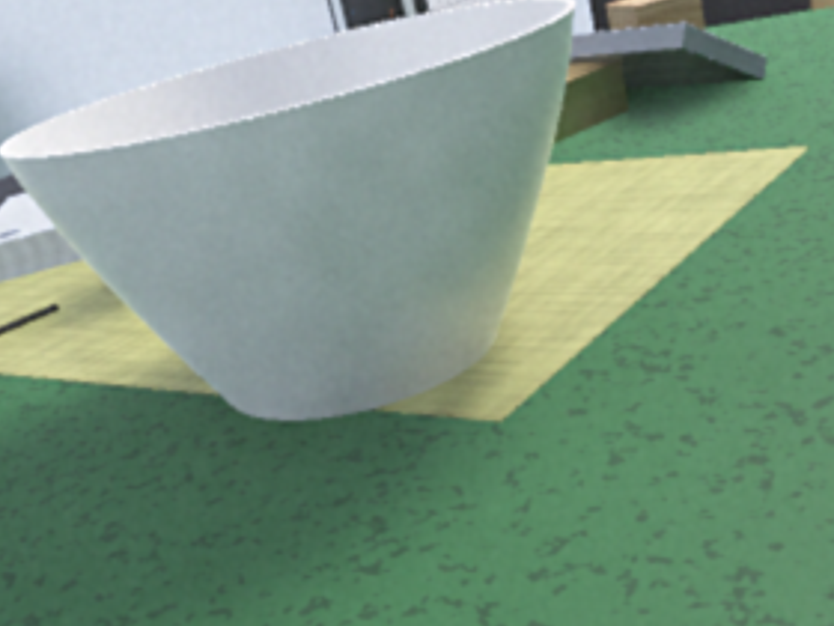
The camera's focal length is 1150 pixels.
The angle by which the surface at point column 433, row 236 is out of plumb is 25 degrees.
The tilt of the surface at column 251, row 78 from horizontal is 74 degrees.
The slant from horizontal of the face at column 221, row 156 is 75 degrees.
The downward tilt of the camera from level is 19 degrees.
